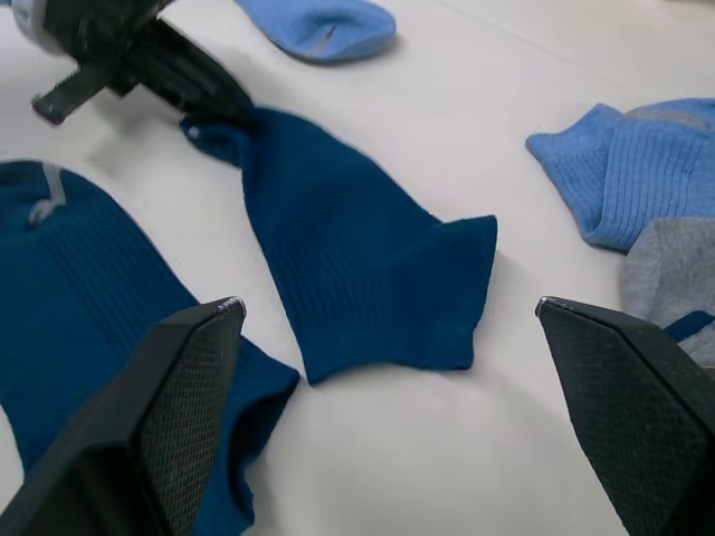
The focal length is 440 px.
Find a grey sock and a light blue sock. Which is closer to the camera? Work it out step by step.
Grey sock: pixel (668, 273), depth ≈ 18.0 cm
Light blue sock: pixel (316, 30), depth ≈ 29.6 cm
Comparison: 18.0 < 29.6
Closer to the camera: grey sock
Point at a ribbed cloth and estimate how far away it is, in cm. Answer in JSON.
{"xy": [627, 170], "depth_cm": 21.6}
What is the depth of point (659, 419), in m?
0.063
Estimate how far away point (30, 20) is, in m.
0.199
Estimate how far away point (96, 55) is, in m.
0.211
